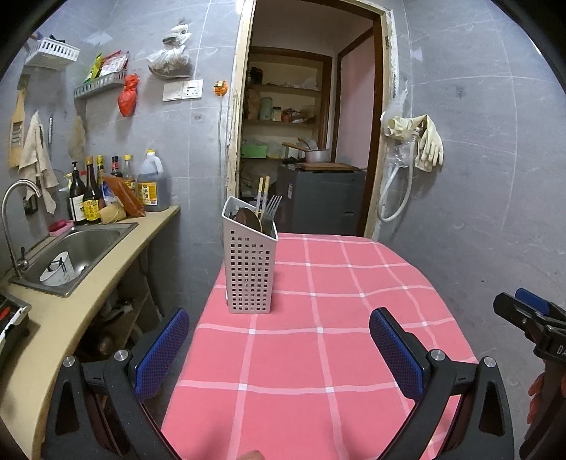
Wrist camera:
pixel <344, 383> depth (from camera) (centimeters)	22.7
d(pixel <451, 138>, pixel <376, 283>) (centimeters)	71.6
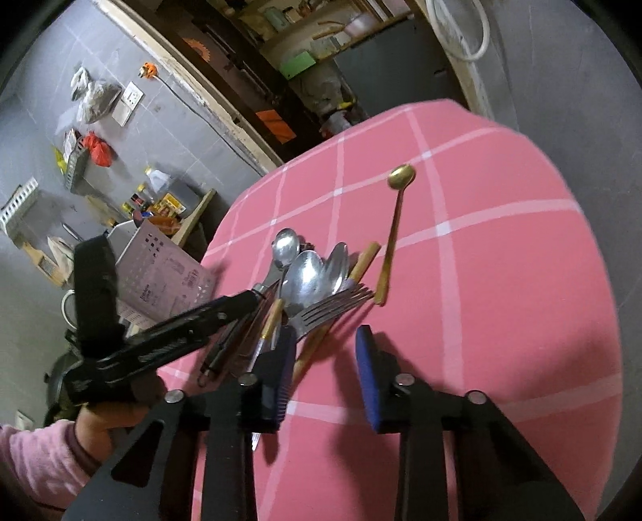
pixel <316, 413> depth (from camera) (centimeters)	12.8
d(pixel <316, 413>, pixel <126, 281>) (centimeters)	23.9
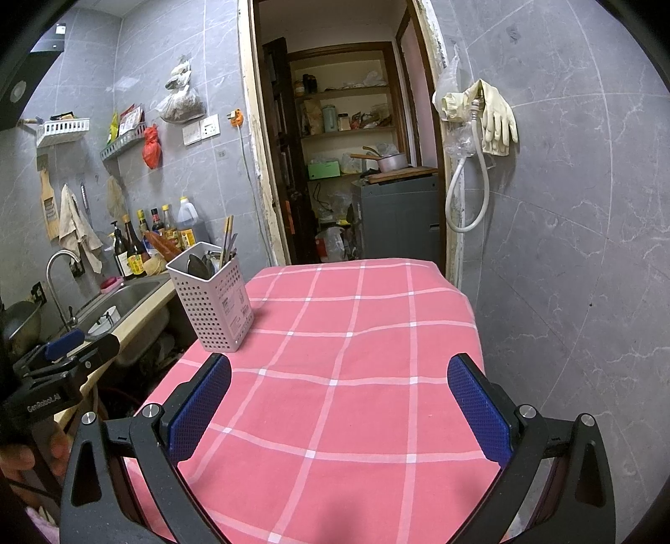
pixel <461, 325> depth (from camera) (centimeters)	35.8
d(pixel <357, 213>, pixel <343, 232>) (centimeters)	51.1
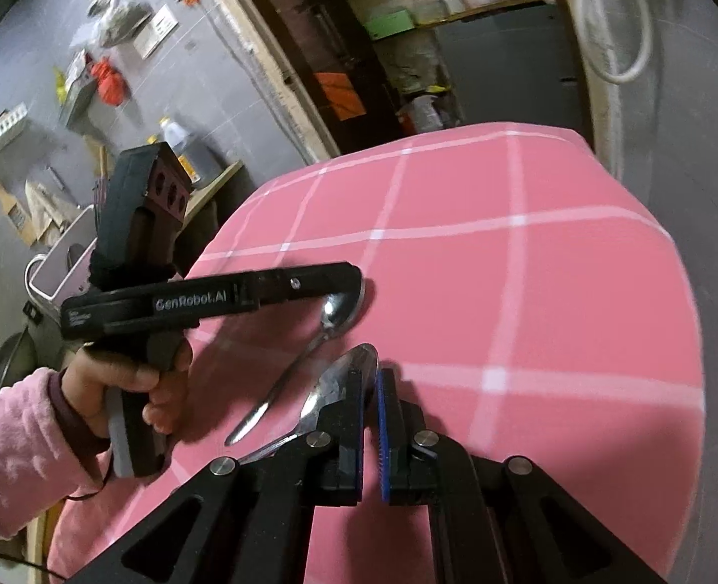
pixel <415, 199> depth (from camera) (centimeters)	22.8
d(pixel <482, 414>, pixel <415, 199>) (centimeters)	17.2
